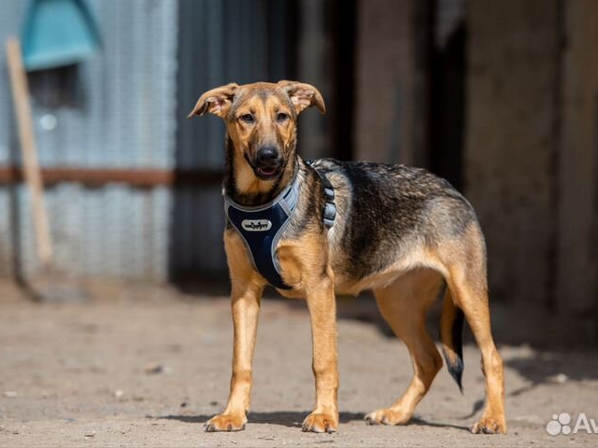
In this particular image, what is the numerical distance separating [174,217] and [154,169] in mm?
611

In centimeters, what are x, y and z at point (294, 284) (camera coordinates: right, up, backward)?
(-2, -31, -552)

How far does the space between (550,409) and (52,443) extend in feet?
11.5

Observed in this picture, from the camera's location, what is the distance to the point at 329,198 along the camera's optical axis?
5.68m

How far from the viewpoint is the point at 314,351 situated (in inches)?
214

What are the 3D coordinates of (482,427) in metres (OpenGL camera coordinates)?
(1.00, -1.11, -5.76)

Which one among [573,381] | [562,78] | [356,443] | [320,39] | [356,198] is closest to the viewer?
[356,443]

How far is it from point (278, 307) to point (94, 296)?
2.10 m

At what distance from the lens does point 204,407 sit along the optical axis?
6.72 metres

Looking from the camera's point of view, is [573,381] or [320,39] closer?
[573,381]

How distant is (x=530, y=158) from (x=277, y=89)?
195 inches

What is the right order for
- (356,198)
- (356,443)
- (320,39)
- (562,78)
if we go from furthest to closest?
(320,39)
(562,78)
(356,198)
(356,443)

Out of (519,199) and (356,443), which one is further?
(519,199)

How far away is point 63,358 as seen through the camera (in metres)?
8.68

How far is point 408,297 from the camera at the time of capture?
637cm

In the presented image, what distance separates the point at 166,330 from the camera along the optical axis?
1014 cm

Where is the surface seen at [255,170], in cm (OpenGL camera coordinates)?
(-21, 26, -514)

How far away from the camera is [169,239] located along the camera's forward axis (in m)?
12.6

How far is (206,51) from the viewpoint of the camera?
12.6 meters

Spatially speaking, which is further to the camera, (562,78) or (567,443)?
(562,78)

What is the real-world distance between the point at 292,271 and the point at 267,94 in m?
0.91

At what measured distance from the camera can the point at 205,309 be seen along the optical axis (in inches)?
443

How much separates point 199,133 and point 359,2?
2.53 metres
